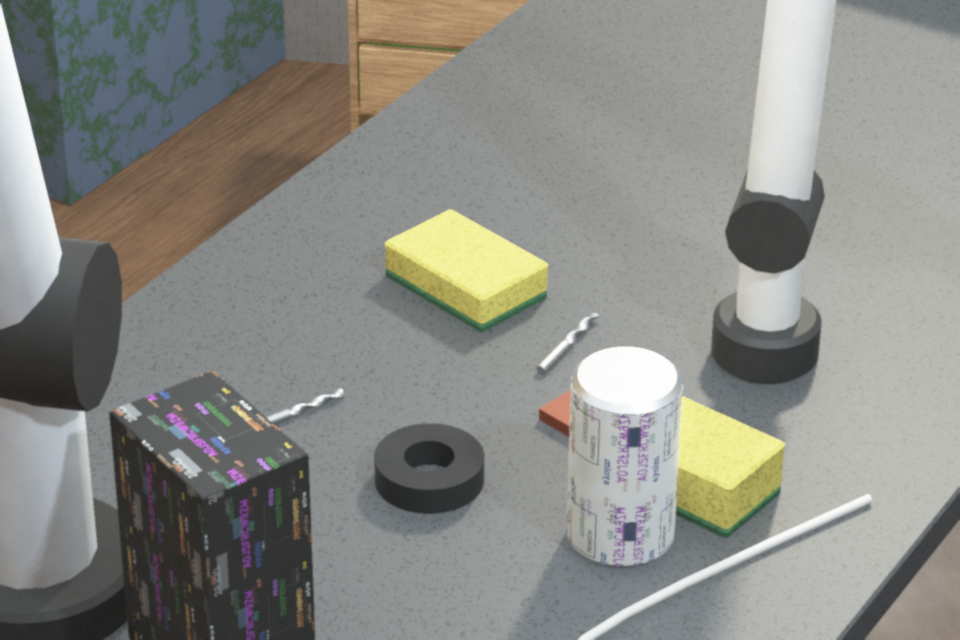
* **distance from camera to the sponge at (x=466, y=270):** 188 cm
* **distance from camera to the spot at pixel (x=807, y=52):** 169 cm
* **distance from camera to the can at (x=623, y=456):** 161 cm
